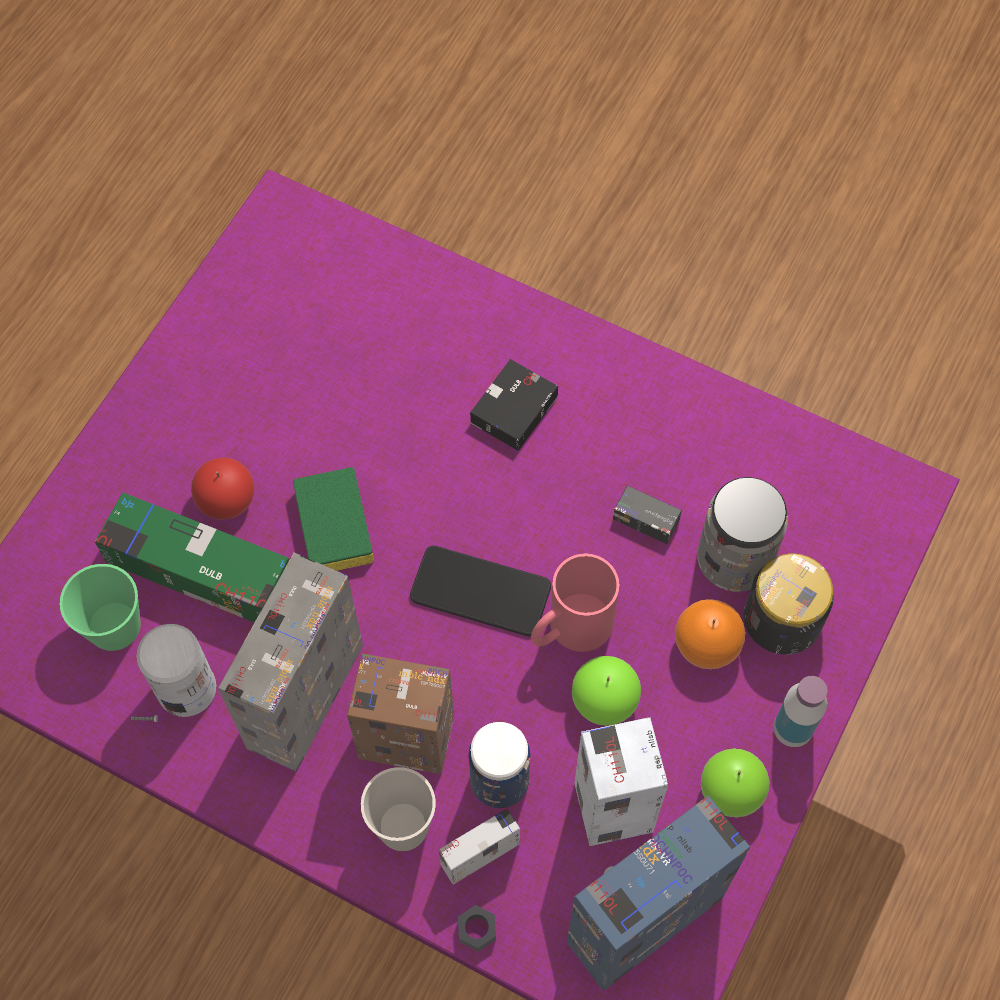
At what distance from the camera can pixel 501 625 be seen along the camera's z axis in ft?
6.277

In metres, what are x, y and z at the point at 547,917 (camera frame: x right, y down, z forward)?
(0.050, 0.438, 1.783)

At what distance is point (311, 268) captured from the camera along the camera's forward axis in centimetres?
212.4

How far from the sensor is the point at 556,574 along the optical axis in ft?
5.991

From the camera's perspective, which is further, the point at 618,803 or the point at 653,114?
the point at 653,114

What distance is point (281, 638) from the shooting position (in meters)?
1.696

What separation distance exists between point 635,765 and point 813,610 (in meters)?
0.300

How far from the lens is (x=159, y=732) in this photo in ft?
6.135

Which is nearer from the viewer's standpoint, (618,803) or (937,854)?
(618,803)

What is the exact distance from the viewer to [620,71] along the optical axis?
9.972 ft

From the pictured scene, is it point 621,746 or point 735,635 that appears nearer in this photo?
point 621,746

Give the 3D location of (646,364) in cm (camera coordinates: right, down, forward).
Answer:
(17.8, -16.5, 206.4)

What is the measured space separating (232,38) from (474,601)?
1.559m

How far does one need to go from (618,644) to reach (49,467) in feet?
3.892

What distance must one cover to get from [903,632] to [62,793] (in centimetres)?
127.8

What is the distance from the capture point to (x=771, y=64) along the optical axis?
3045 millimetres

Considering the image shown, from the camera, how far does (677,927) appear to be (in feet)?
5.667

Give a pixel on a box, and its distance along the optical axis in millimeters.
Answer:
(401, 713), 1717 millimeters
